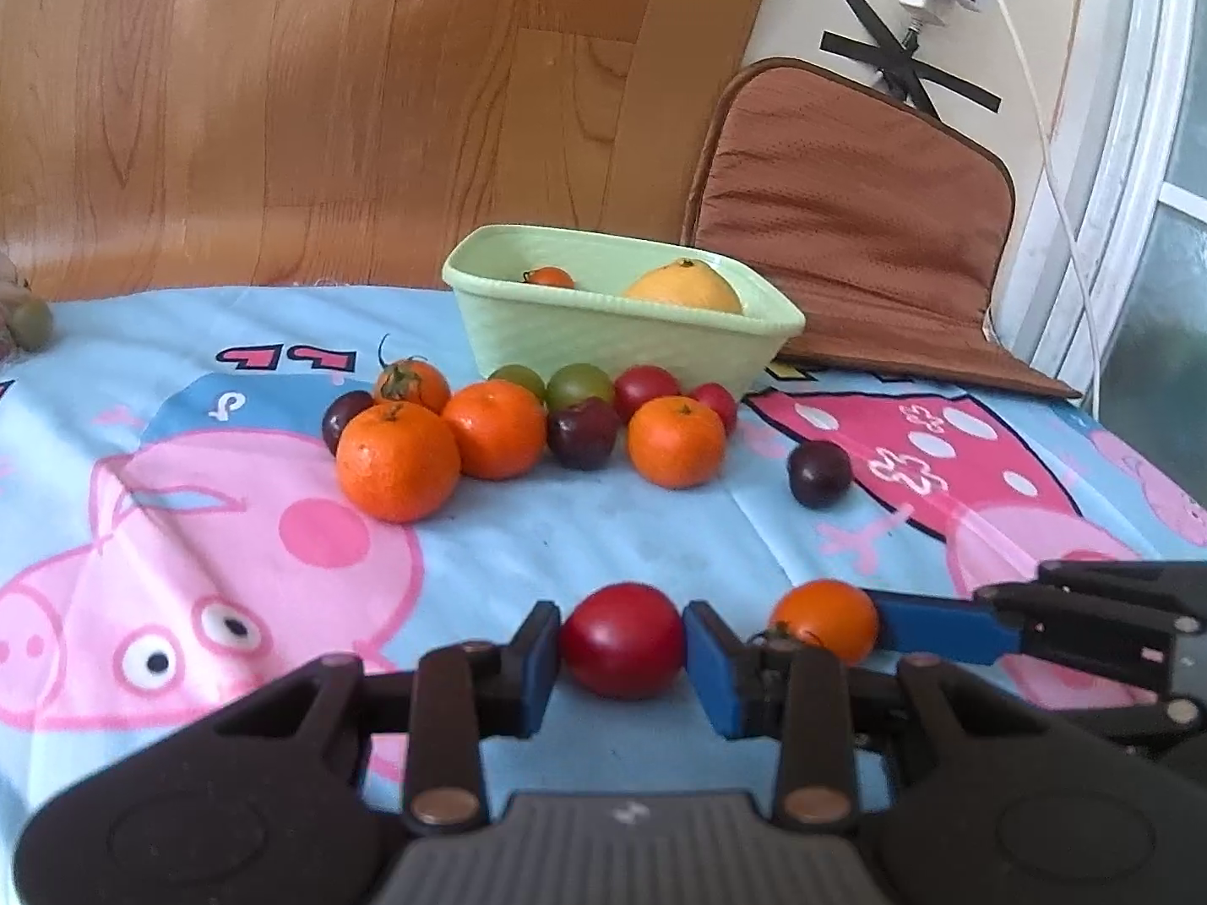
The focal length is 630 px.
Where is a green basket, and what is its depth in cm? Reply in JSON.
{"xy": [616, 330], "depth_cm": 27.3}
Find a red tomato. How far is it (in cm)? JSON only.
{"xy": [624, 639], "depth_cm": 14.4}
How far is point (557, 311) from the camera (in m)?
0.27
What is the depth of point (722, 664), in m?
0.11
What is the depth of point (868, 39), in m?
0.44
